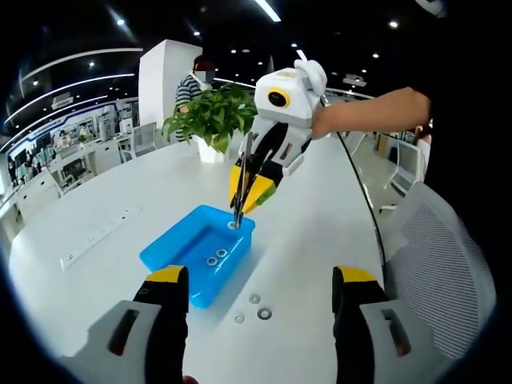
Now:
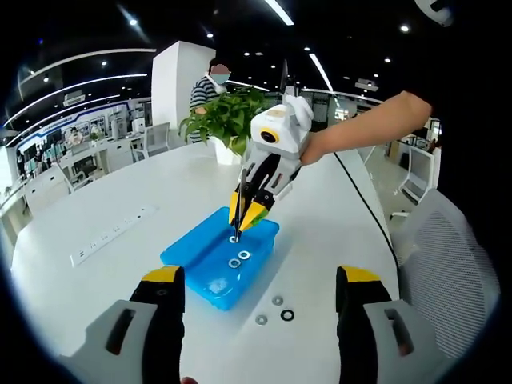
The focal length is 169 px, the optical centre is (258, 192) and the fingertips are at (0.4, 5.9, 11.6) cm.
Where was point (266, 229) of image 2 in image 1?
[244, 227]
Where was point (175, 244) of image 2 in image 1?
[154, 243]
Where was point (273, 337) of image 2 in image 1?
[251, 335]
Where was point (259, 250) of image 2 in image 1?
[236, 248]
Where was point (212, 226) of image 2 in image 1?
[191, 224]
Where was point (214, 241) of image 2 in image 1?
[193, 239]
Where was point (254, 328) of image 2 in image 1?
[232, 326]
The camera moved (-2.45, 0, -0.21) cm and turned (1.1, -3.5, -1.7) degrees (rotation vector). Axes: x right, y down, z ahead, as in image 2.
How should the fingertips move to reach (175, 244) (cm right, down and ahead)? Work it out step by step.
Match in image 1: (154, 243)
Lens distortion: too large to triangulate
Depth by eye ≈ 22.8 cm
Right of the camera ≈ -12.8 cm
Down from the camera ≈ 8.0 cm
From the fingertips = (right, down, depth) − fingertips = (-12.8, 8.0, 22.8) − (0.4, 5.9, 11.6) = (-13.2, 2.1, 11.2) cm
Is that point where the fingertips would close? no
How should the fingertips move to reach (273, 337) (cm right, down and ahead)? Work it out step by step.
Match in image 1: (251, 335)
Lens distortion: too large to triangulate
Depth by eye ≈ 15.2 cm
Right of the camera ≈ 1.8 cm
Down from the camera ≈ 18.1 cm
From the fingertips = (right, down, depth) − fingertips = (1.8, 18.1, 15.2) − (0.4, 5.9, 11.6) = (1.4, 12.2, 3.6) cm
Is that point where the fingertips would close? no
